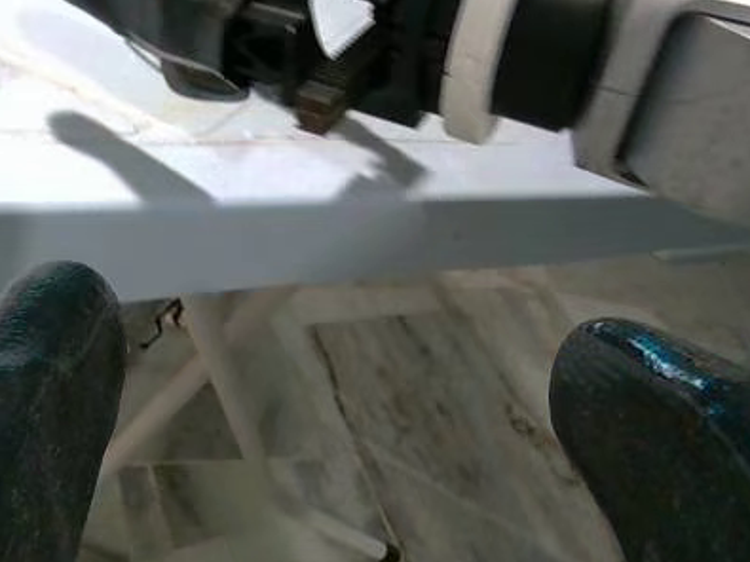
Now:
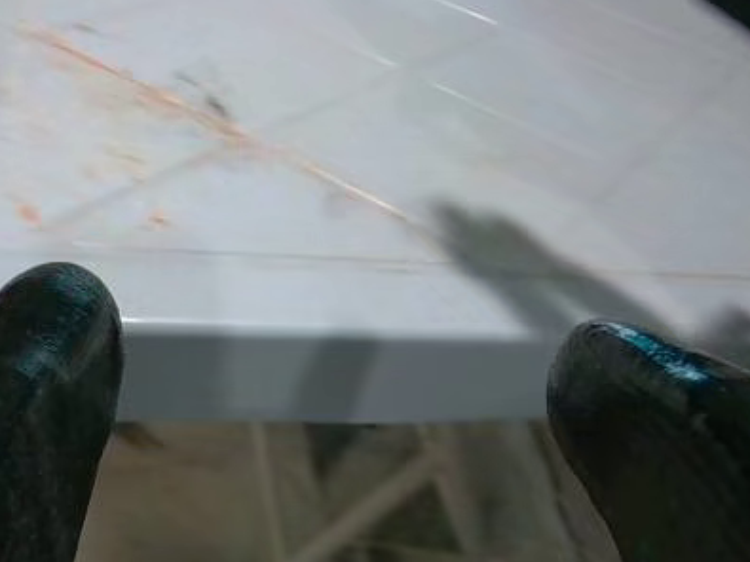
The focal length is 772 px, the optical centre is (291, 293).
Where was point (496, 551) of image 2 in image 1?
[281, 451]
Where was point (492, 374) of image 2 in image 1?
[172, 244]
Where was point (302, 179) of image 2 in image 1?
out of view
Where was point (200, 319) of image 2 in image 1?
out of view
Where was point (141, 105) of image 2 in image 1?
out of view
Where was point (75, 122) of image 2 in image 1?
out of view
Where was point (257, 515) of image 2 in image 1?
hidden
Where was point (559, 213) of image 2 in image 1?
hidden
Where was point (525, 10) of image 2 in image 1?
out of view
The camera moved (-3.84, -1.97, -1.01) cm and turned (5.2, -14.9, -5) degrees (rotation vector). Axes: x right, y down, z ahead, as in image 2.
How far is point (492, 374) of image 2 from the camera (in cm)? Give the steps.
Match in image 1: (172, 244)
Lens distortion: small
Without the rotation = (172, 244) rotated by (-5.2, 14.9, 5) degrees = (376, 313)
Disparity in x = 376 - 492 = -116 px
Pixels from centre = 376 - 291 = 85 px
Depth = (focal length * move right - pixels from centre * move ahead) / disparity = (772 * (-3.84) - 85 * (-1.01)) / (-116) = (-2964.48 - (-85.85)) / (-116) = -2878.63 / (-116) = 24.8 cm
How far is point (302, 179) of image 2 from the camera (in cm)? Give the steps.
Match in image 1: out of view, so can't triangulate
Depth: about 28.1 cm
